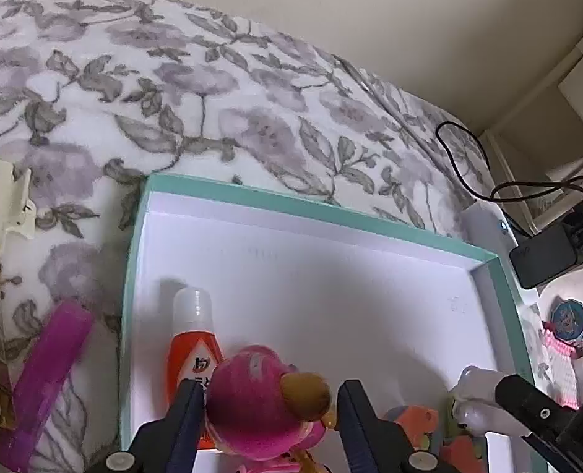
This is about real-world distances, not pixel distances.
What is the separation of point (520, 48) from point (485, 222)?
33.8 centimetres

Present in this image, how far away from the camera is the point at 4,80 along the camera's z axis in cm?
20.0

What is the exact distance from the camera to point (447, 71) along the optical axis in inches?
19.41

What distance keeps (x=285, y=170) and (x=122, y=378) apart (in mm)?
186

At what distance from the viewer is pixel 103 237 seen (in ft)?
0.601

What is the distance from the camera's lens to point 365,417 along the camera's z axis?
0.090 meters

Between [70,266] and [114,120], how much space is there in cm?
10.8

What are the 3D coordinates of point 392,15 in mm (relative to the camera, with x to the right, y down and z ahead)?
(131, -289, 420)

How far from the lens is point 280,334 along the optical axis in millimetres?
198

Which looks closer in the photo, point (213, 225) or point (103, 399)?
point (103, 399)

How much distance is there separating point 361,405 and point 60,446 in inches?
4.99

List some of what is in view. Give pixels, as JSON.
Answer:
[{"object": "teal box", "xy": [137, 264]}]

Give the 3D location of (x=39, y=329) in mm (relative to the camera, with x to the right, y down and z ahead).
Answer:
(-116, 39, 143)

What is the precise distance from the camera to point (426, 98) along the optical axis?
0.530m

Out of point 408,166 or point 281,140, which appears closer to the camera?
point 281,140

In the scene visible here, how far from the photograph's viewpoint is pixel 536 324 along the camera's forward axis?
35.2cm

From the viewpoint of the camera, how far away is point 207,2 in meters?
0.374

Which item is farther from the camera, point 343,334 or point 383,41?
point 383,41
